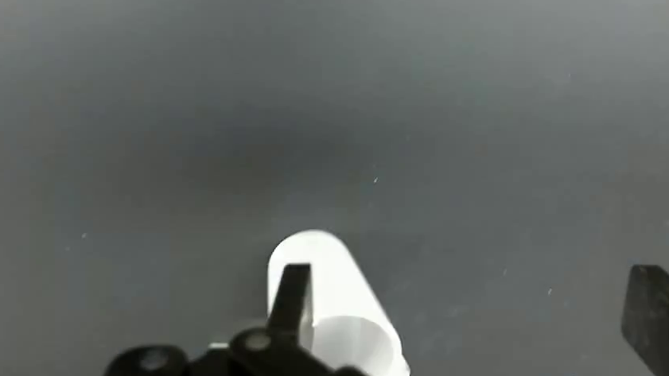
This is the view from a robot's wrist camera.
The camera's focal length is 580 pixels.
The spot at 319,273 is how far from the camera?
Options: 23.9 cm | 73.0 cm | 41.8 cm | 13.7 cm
41.8 cm

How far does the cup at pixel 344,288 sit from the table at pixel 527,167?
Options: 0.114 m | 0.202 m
0.202 m

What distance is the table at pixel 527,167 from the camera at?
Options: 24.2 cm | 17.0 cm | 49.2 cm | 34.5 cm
49.2 cm

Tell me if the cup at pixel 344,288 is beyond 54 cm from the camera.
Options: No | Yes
No

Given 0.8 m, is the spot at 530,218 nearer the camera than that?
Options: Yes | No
Yes

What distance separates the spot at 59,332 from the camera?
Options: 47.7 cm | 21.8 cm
47.7 cm

